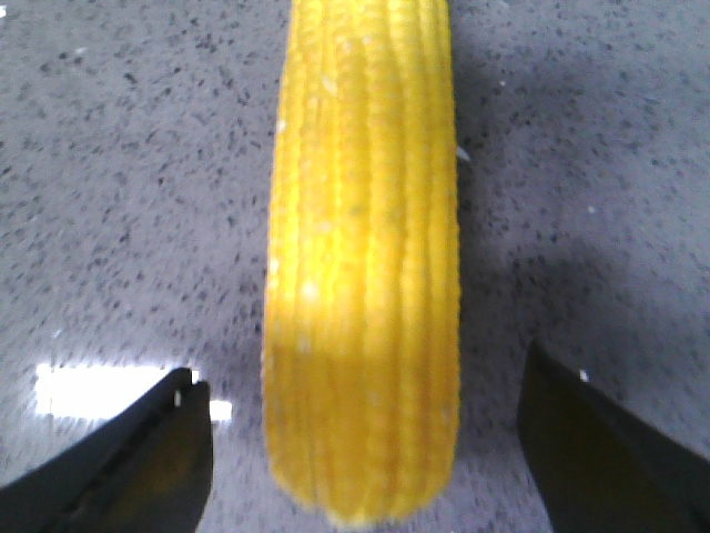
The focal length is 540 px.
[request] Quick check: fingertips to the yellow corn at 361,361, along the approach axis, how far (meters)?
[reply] 0.011 m
